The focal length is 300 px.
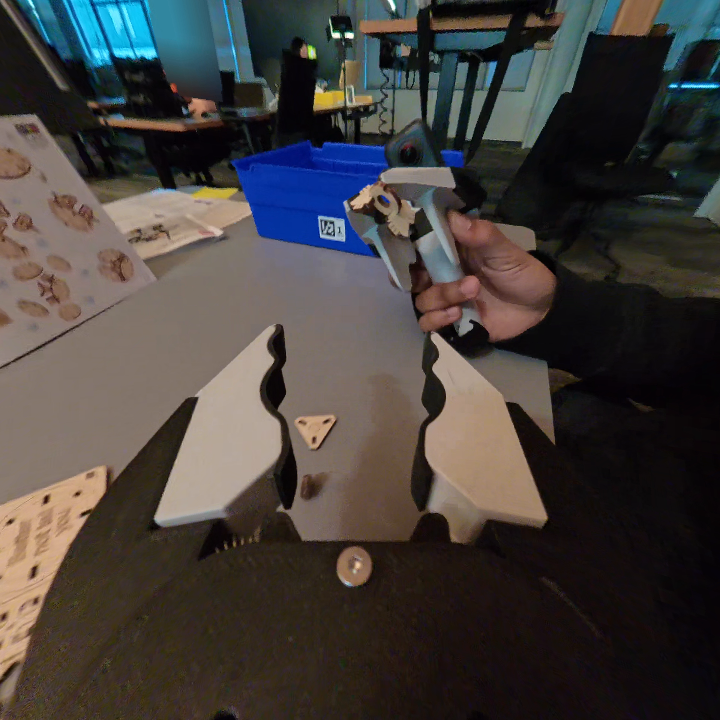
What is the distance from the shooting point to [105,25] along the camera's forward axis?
192.49 inches

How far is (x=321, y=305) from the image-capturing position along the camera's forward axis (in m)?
0.338

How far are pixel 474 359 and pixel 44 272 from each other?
16.16 inches

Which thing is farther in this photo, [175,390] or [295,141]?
[295,141]

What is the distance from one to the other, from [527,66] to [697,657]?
7231mm

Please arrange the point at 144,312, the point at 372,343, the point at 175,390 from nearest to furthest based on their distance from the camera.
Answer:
the point at 175,390 → the point at 372,343 → the point at 144,312

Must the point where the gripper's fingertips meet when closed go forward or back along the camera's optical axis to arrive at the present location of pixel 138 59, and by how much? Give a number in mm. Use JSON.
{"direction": "forward", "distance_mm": 1657}

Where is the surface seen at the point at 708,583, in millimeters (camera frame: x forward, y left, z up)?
(130, -150, -96)

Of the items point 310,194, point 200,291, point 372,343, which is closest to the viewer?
point 372,343

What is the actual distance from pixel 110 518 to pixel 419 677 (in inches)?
2.44

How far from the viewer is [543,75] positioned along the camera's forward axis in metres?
4.763

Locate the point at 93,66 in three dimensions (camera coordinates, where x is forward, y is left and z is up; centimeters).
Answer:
(388.1, 342.3, 377.5)

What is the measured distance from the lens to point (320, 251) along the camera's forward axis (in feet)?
1.459

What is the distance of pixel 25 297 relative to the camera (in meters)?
0.273

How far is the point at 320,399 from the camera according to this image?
238mm

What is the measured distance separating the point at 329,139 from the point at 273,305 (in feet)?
13.836

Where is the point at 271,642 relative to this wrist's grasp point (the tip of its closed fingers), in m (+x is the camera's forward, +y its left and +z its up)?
(-0.111, 0.012, -0.054)

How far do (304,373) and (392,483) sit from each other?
118mm

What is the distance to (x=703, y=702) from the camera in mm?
109

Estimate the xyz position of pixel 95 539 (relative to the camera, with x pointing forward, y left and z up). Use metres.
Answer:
(0.057, 0.050, -0.034)

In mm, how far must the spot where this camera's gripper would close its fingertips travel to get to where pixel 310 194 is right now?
323

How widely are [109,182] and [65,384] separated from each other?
4.581 m

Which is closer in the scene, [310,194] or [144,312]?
[144,312]

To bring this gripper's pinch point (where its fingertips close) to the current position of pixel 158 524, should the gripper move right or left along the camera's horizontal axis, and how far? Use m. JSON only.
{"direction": "left", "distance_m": 0.040}

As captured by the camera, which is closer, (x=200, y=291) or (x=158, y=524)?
(x=158, y=524)

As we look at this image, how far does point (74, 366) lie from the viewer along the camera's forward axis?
0.860ft

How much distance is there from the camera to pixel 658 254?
2.120 m
